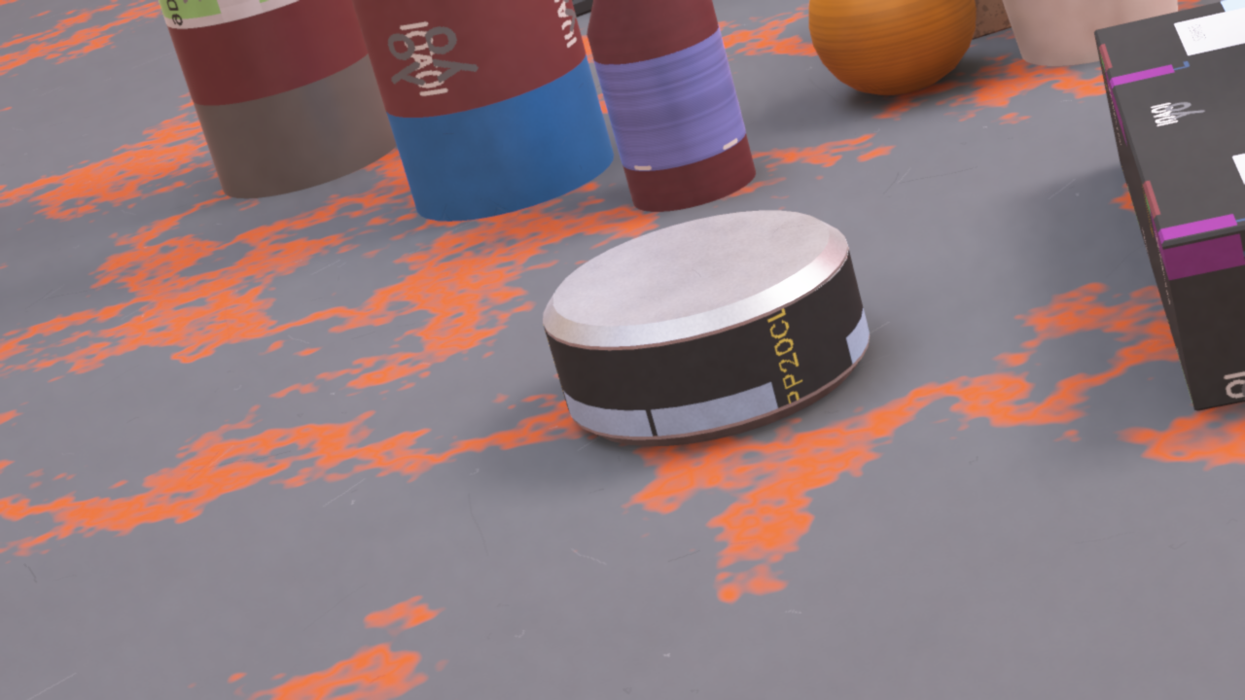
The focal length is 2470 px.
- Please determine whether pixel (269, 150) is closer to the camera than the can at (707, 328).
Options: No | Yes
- No
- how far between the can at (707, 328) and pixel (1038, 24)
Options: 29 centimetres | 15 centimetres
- 29 centimetres
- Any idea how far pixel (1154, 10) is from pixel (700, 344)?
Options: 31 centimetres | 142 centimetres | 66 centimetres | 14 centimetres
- 31 centimetres
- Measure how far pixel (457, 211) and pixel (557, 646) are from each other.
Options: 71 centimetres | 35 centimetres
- 35 centimetres
